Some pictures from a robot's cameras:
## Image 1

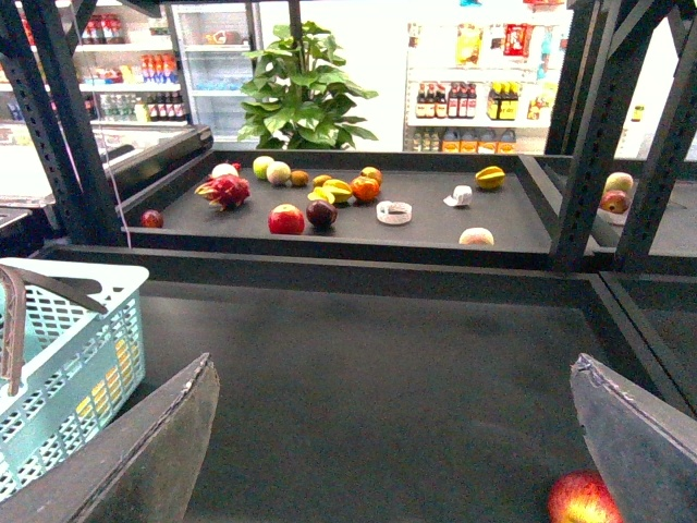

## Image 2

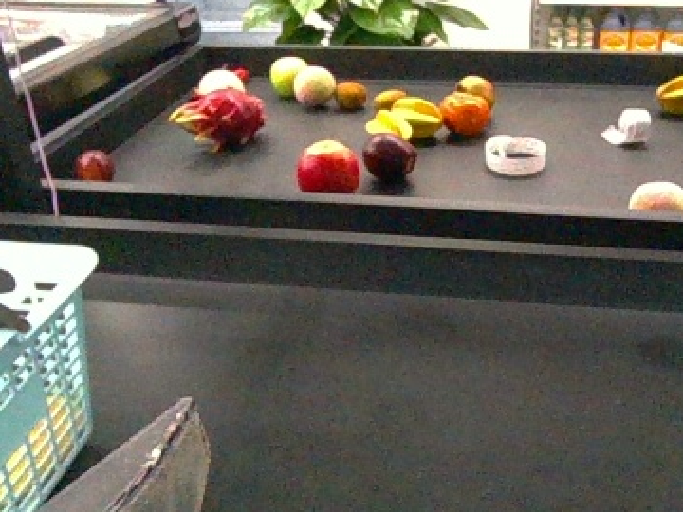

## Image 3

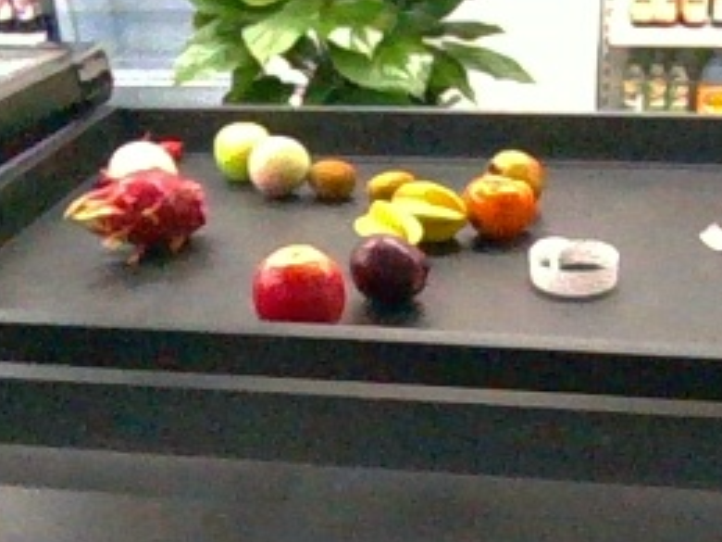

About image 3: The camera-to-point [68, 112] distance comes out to 160.6 cm.
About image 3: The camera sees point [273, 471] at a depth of 89.3 cm.
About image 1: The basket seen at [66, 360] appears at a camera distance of 49.1 cm.
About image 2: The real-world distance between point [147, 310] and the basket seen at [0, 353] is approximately 35.3 cm.
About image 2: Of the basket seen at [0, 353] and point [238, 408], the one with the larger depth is point [238, 408].
